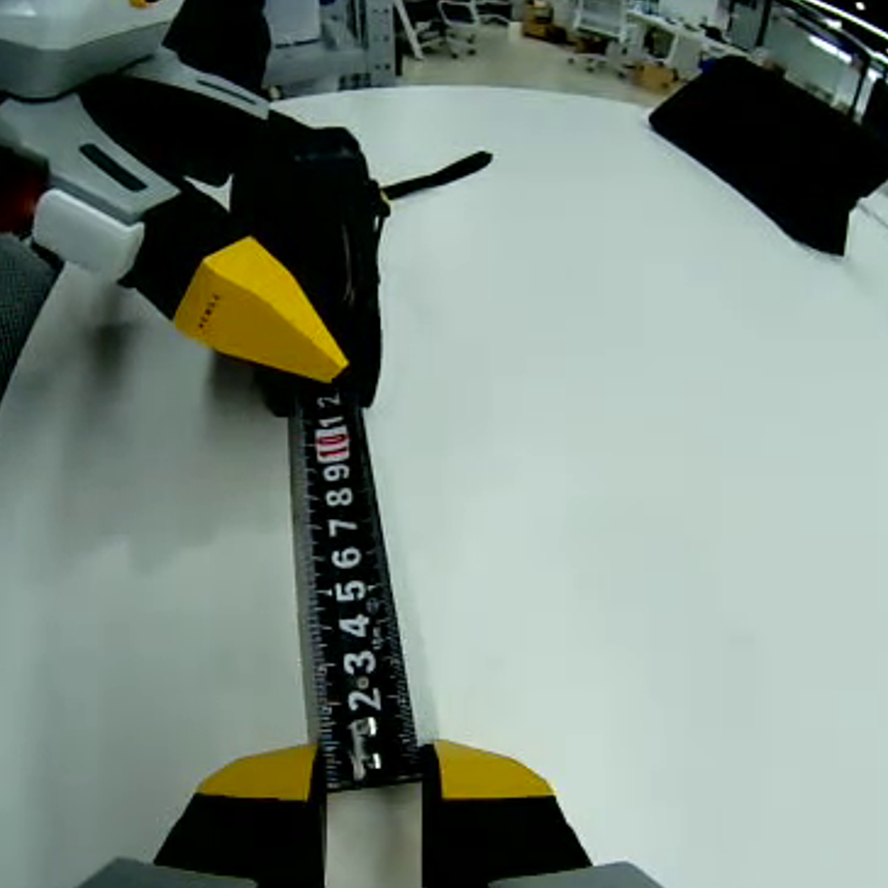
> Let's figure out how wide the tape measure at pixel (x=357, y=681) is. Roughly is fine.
2 centimeters.
